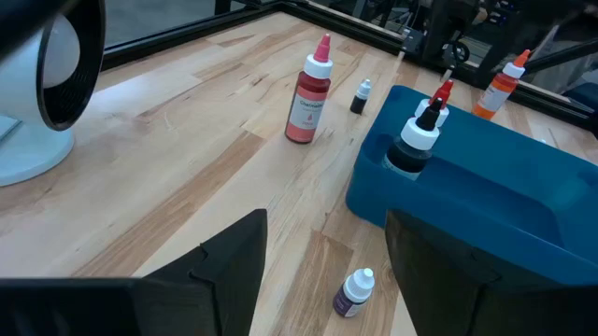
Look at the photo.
how far the blue bin at column 523, row 219 from gripper fingers
Use inches. Round it. Spell it out. Answer: fourteen inches
Follow the gripper's pointing line: does it get within 2 inches of the white cap at column 353, row 291? Answer: no
Depth reading at the white cap at column 353, row 291 (inches)? Round it. Spell it out. Answer: eight inches
